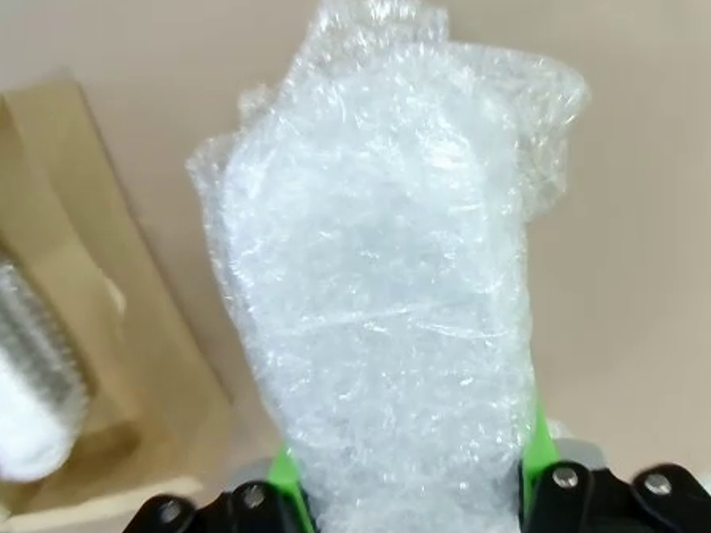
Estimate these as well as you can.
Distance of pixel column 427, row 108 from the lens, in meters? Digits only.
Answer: 0.090
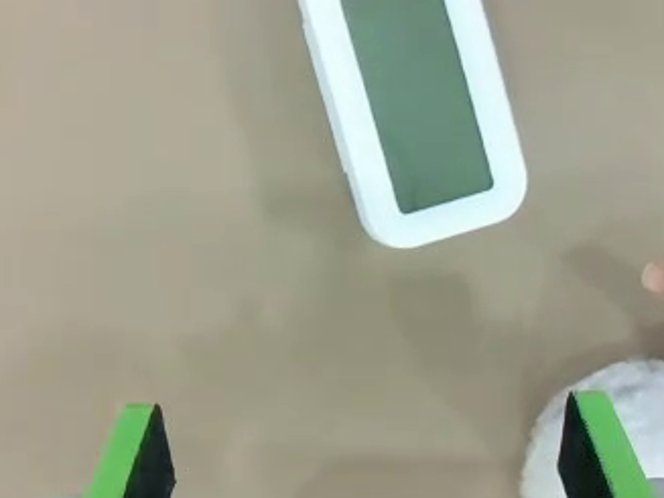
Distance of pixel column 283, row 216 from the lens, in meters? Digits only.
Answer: 0.338
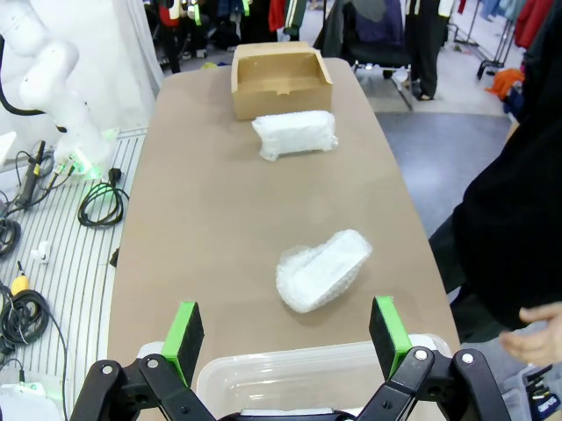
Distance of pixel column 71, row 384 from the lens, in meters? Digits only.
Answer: 0.532
